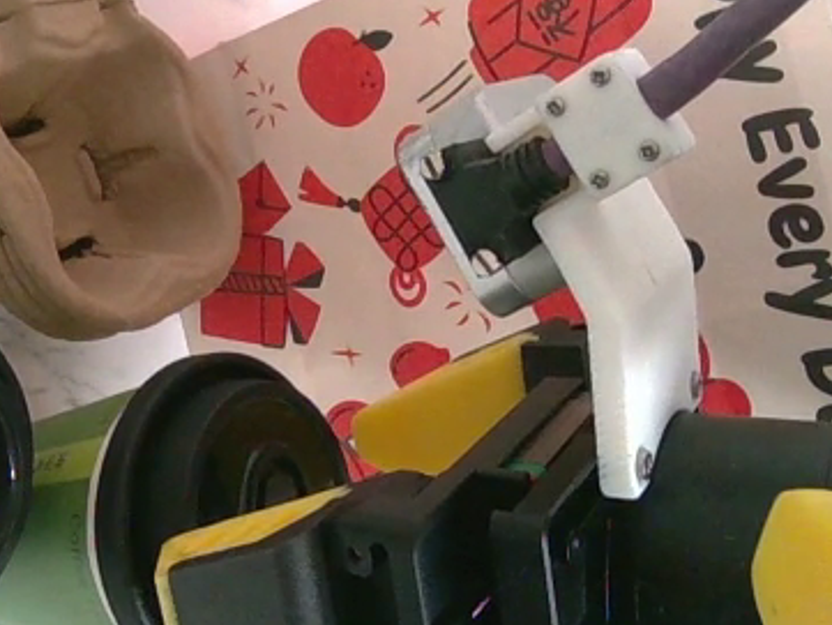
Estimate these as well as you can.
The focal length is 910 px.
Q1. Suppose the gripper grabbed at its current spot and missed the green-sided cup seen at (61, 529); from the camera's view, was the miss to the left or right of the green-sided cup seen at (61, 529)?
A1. right

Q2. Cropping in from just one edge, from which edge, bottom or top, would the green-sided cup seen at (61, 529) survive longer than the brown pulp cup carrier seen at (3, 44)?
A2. top

